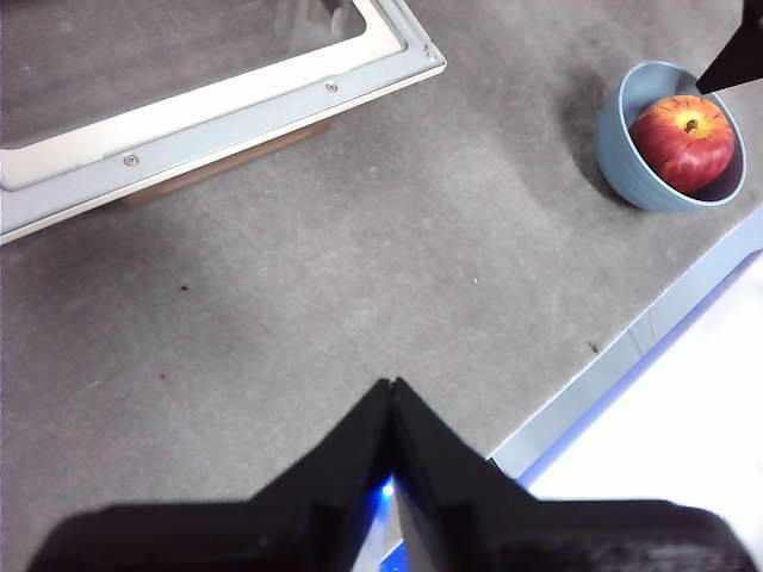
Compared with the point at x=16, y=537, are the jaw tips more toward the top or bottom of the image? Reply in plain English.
The jaw tips are closer to the top edge than the point at x=16, y=537.
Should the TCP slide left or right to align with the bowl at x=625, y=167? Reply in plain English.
The side of the gripper that the bowl at x=625, y=167 is on is the right.
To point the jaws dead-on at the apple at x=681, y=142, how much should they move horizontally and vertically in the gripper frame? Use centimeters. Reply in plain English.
The in-plane displacement from the gripper axis to the apple at x=681, y=142 amounts to 21.0cm to the right and 3.1cm up.
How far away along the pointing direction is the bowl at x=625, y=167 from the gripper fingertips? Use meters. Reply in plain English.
Depth-wise, along the approach, the bowl at x=625, y=167 lies in front of the fingers by 0.299m.
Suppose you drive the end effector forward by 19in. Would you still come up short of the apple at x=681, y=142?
no
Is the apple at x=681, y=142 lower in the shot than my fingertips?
No.
